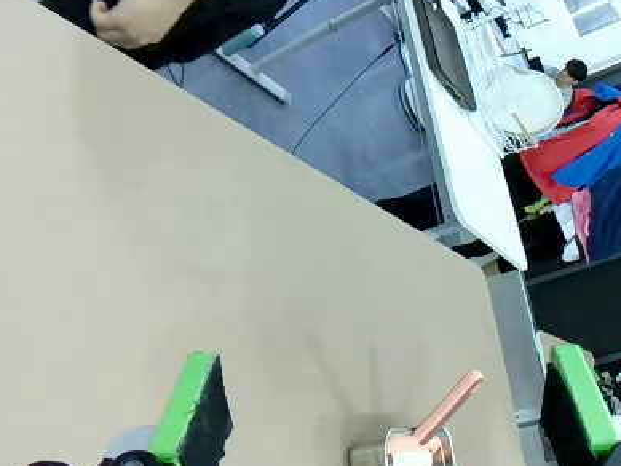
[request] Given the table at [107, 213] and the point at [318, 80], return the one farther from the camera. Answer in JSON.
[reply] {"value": "point at [318, 80]"}
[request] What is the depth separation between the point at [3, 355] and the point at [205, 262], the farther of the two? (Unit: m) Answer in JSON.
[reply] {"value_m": 0.20}
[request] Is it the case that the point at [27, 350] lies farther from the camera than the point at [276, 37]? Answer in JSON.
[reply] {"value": false}
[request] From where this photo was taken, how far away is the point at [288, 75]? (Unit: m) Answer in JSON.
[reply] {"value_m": 2.53}
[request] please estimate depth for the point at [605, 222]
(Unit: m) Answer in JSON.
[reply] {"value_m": 2.82}
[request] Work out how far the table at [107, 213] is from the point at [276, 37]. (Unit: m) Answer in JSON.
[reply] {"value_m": 2.27}
